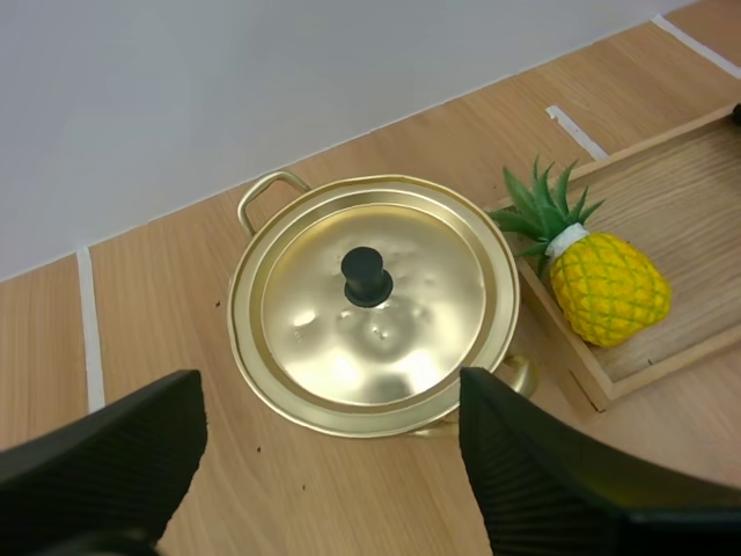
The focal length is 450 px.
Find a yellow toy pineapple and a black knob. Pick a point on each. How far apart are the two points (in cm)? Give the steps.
Yellow toy pineapple: at (607, 287), depth ~ 25.5 cm
Black knob: at (365, 275), depth ~ 23.7 cm
Gap in the image plane ~ 13.7 cm
Depth gap = 25.5 - 23.7 = 1.8 cm
Straight-line distance = sqrt(gap in the image plane**2 + depth gap**2) = sqrt(13.7**2 + 1.8**2) = 13.8 cm
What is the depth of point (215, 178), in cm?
41.0
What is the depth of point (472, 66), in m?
0.426
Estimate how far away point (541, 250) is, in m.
0.292
